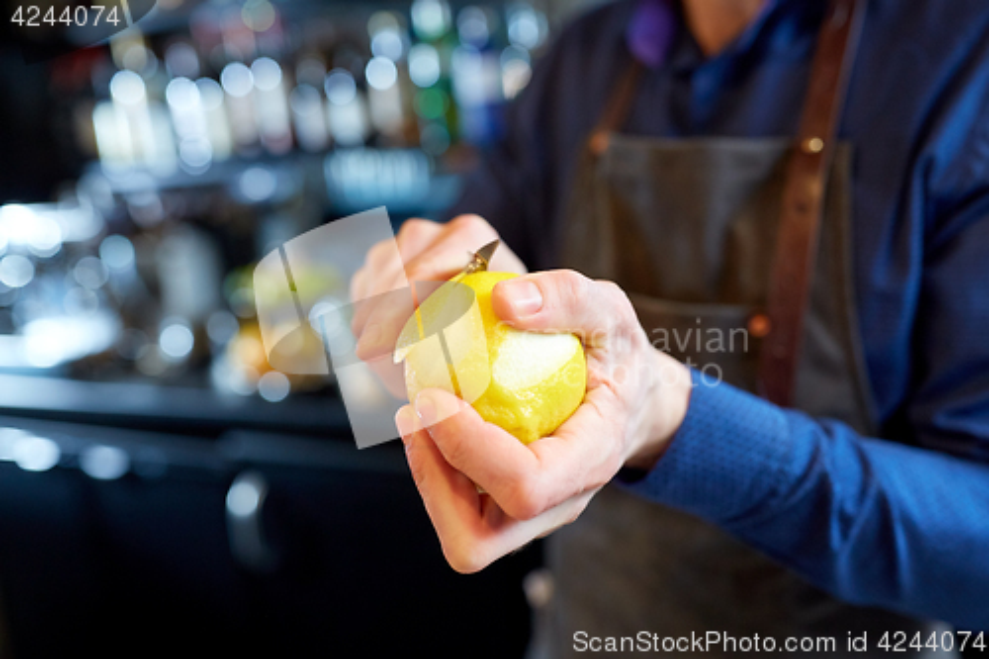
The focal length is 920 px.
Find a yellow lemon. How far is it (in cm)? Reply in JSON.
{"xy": [491, 359], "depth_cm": 40.2}
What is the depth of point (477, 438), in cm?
37.9
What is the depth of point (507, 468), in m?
0.380
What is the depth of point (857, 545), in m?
0.564
